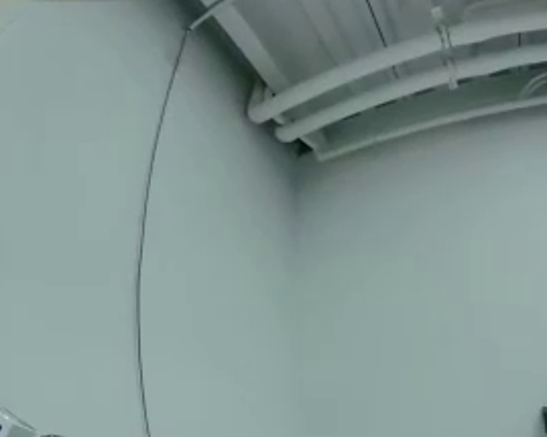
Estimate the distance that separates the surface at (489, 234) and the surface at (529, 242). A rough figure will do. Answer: 164 mm
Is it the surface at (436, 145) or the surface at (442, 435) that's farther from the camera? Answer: The surface at (436, 145)
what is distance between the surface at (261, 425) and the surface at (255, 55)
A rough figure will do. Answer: 1607 mm
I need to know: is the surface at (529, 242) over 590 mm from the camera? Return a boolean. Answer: True
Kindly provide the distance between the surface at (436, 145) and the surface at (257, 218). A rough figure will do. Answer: 927 mm
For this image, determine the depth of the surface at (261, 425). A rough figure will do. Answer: 978 mm
